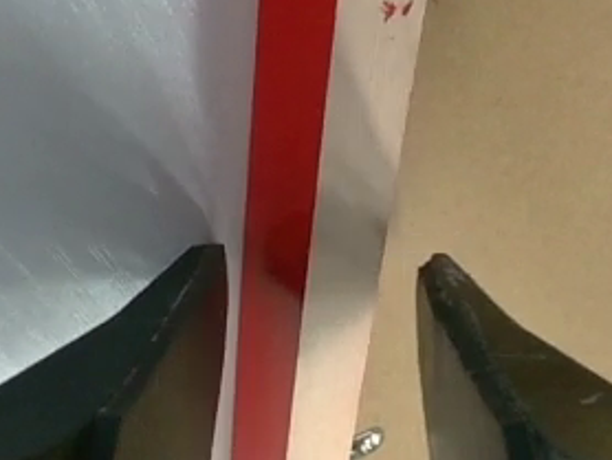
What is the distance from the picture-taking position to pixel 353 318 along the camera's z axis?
14.7cm

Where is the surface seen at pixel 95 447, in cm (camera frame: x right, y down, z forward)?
(-1.8, 1.8, 7.3)

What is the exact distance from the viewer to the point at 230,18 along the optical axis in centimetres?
12.0

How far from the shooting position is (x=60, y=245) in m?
0.127

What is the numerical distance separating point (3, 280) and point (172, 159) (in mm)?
30

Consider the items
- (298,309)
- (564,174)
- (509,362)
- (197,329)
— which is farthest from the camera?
(564,174)

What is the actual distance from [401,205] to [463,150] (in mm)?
15

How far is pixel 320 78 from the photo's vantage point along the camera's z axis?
11.7cm

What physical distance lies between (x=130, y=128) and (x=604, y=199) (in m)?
0.117

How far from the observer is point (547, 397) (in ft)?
0.284

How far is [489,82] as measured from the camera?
0.151m

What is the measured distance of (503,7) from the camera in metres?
0.142

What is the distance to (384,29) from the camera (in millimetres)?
115

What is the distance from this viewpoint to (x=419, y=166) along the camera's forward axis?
0.502ft

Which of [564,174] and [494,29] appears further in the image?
[564,174]

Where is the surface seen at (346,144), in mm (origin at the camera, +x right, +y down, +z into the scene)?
(6, -13, 124)

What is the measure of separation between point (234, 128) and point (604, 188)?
98 mm

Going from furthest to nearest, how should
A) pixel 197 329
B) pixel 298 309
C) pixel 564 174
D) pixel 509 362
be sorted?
1. pixel 564 174
2. pixel 298 309
3. pixel 197 329
4. pixel 509 362

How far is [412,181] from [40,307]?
0.067 metres

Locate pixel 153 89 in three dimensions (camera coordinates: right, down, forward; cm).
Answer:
(-2.1, -2.0, 12.0)

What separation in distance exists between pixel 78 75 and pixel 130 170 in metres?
0.018

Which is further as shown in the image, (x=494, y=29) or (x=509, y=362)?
(x=494, y=29)
